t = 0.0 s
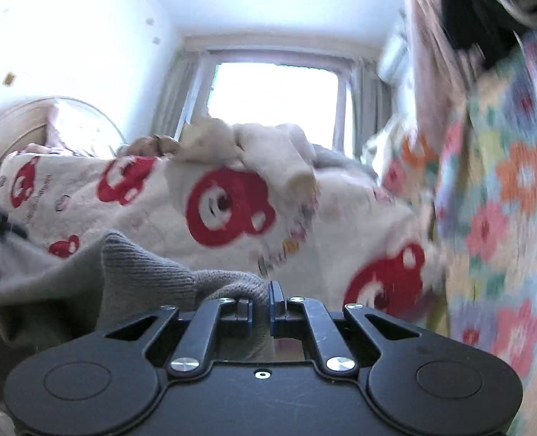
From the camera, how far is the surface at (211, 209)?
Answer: Seen from the camera, the surface at (211, 209) lies at a depth of 653 mm.
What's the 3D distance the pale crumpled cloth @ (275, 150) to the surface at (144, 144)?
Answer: Straight-line distance, the pale crumpled cloth @ (275, 150) to the surface at (144, 144): 1157 mm.
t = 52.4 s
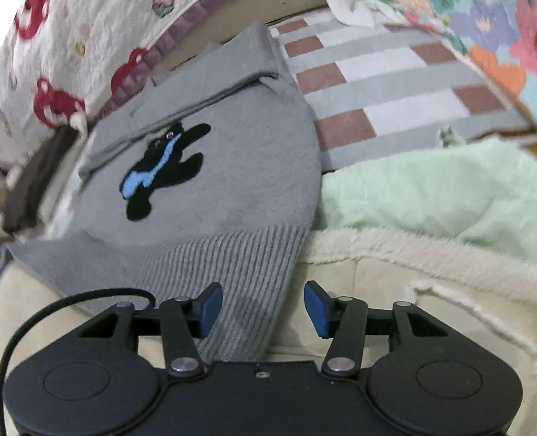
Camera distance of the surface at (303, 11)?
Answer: The camera is separated from the surface at (303, 11) by 500 mm.
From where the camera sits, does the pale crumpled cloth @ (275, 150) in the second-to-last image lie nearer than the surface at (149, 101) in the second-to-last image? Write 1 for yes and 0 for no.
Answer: 1
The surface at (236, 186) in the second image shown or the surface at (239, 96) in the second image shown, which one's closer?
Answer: Weighing the surface at (239, 96) in the second image shown against the surface at (236, 186) in the second image shown for camera distance, the nearer is the surface at (236, 186) in the second image shown.
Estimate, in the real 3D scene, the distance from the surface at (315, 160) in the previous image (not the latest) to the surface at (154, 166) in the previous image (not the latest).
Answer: The surface at (315, 160) in the previous image (not the latest) and the surface at (154, 166) in the previous image (not the latest) sit about 467 mm from each other.
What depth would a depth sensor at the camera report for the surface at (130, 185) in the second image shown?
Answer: The z-distance from the camera to the surface at (130, 185) in the second image shown is 408 mm.
